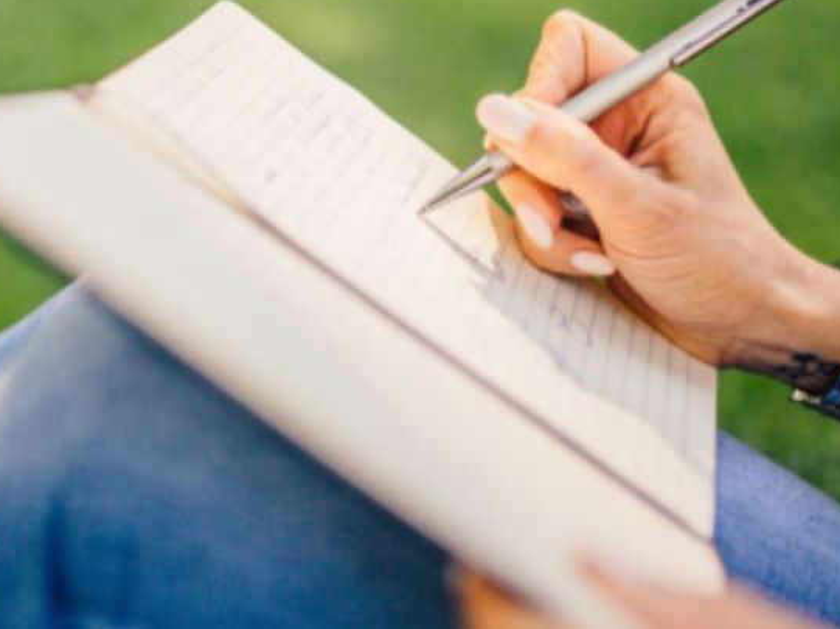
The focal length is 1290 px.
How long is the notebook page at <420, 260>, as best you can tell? 0.183 m
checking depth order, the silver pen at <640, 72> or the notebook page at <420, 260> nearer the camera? the notebook page
